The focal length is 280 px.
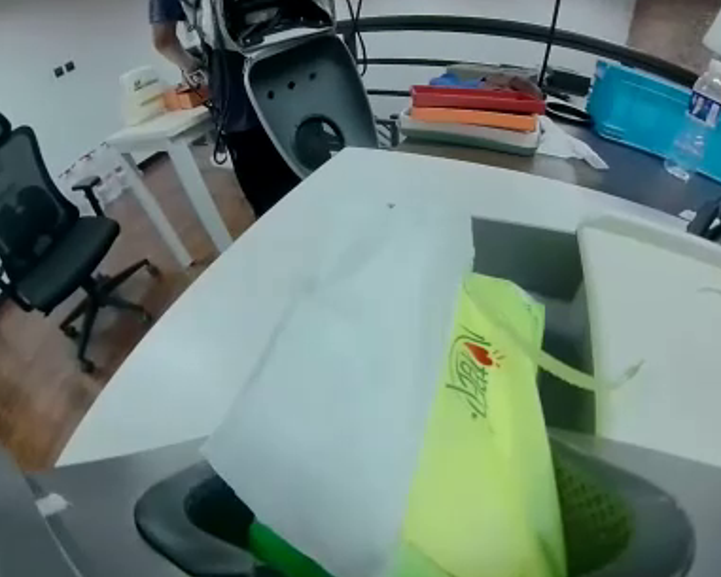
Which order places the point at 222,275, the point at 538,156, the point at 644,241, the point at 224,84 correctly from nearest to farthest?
the point at 644,241, the point at 222,275, the point at 538,156, the point at 224,84

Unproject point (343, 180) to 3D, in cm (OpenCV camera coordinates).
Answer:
(-2.2, -13.0, 33.5)

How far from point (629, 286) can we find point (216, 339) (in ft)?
0.837

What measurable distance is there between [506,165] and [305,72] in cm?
61.0

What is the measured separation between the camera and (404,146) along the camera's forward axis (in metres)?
0.399

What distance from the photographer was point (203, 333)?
0.208 meters

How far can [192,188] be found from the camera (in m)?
0.905

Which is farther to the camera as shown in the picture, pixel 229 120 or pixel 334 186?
pixel 229 120

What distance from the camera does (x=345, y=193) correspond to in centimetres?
31.4

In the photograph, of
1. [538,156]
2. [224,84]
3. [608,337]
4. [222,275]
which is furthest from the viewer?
[224,84]

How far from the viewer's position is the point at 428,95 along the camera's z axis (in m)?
0.363

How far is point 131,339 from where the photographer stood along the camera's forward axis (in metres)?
1.207

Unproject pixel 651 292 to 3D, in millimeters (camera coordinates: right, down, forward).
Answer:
(134, 1, 93)

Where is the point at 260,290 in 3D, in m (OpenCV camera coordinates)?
(-0.082, 0.001, 0.230)

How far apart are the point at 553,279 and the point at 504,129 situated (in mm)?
307

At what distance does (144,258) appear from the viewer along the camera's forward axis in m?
1.635

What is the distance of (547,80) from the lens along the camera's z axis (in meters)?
0.776

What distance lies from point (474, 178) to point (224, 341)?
0.307 meters

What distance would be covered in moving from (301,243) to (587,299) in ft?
0.747

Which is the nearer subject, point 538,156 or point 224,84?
point 538,156

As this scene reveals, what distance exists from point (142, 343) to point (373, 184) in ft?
0.915

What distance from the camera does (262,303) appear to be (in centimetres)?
22.0

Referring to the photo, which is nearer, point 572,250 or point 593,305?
point 593,305
